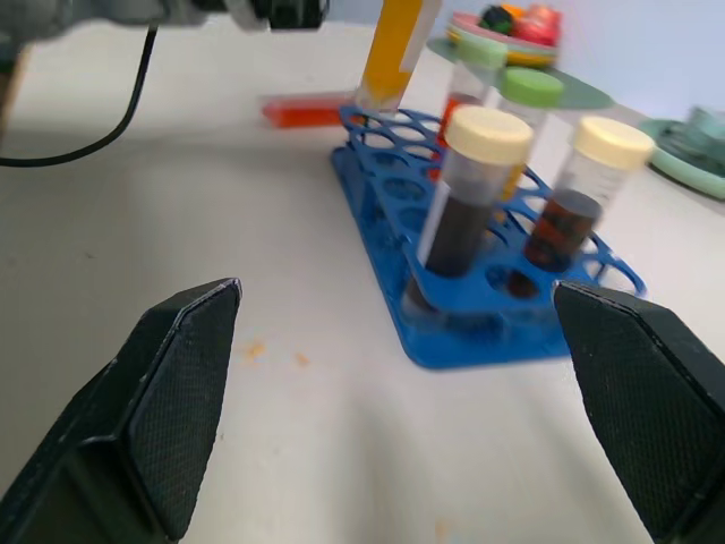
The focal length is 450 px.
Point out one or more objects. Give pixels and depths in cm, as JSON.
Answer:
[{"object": "pale green cap", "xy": [480, 50], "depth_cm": 28.5}]

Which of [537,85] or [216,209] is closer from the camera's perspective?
[537,85]

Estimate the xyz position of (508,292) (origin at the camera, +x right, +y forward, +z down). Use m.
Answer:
(0.076, 0.228, 0.012)

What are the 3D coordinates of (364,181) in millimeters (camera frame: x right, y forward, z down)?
(3, 292, -57)

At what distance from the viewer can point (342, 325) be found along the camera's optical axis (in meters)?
0.237

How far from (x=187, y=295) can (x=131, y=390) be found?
0.084ft

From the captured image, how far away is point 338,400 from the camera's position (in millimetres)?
202

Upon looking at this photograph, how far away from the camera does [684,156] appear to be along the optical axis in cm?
49.8

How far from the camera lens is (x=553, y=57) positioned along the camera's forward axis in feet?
2.477

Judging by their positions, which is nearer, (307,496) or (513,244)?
(307,496)

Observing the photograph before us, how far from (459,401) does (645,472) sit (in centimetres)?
14.6

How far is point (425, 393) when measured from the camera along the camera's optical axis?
0.212 m

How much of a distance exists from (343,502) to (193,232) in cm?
18.3

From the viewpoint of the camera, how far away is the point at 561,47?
2.606 ft

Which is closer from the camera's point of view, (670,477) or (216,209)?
(670,477)

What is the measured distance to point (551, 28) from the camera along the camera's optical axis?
0.753 meters

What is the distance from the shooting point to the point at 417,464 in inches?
7.24

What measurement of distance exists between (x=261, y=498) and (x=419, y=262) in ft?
0.401
